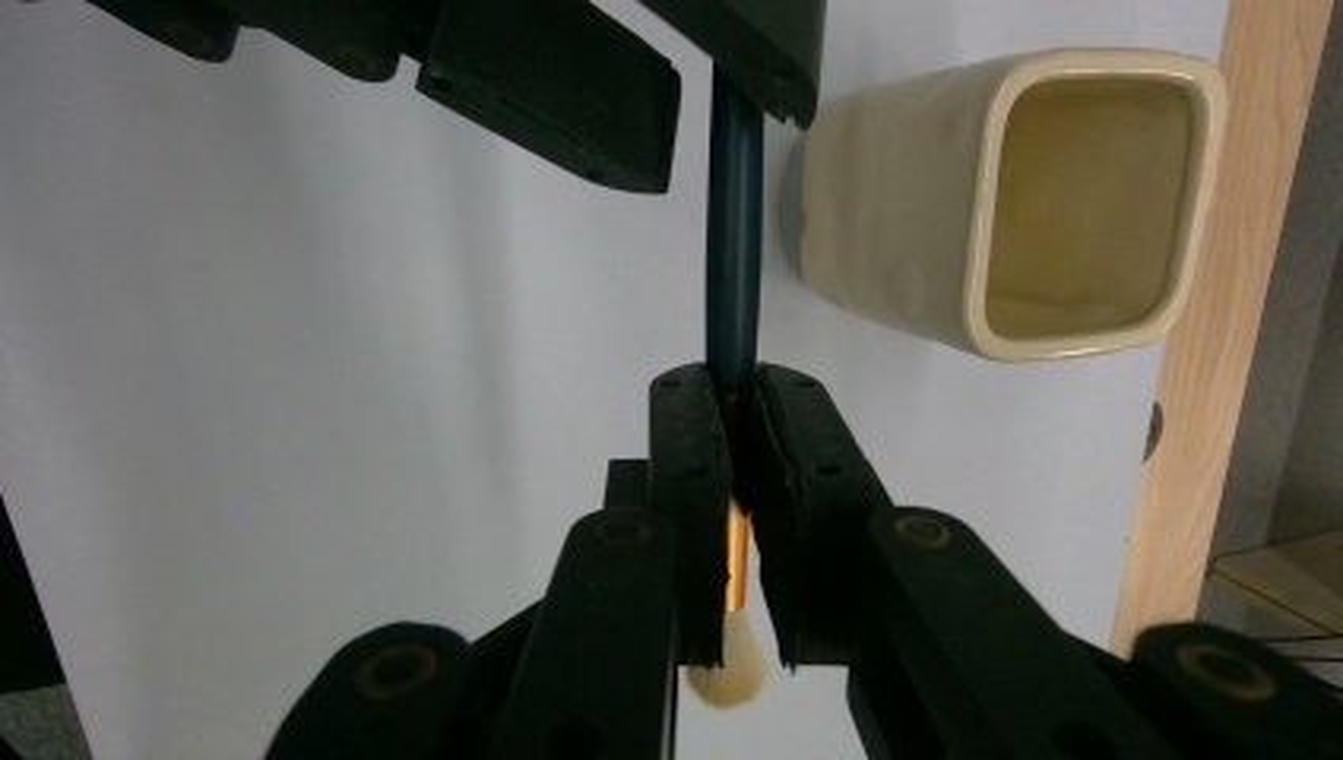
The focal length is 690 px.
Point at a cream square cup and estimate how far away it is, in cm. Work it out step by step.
Location: (989, 144)
Edge pixels: (1013, 58), (1013, 359)
Size in the image = 359 − 58 = 301 px
Real size ≈ 7.8 cm
Distance from the camera = focal length × real size / size in the image = 690 × 7.8 / 301 = 17.9 cm
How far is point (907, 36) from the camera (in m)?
0.271
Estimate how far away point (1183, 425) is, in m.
0.403
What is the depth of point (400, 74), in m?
0.226
